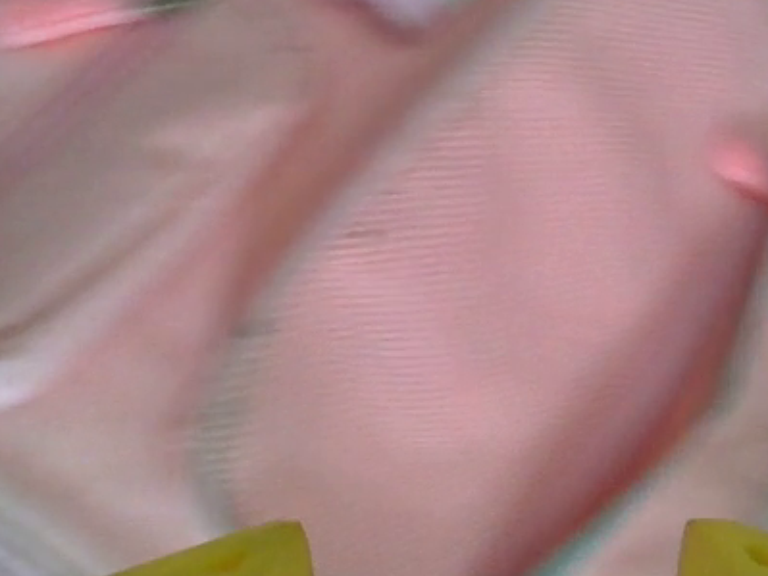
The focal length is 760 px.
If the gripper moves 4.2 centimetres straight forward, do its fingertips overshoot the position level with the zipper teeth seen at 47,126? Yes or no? No
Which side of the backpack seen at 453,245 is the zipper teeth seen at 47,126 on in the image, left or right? left
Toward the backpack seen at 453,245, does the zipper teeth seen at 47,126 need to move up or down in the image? down
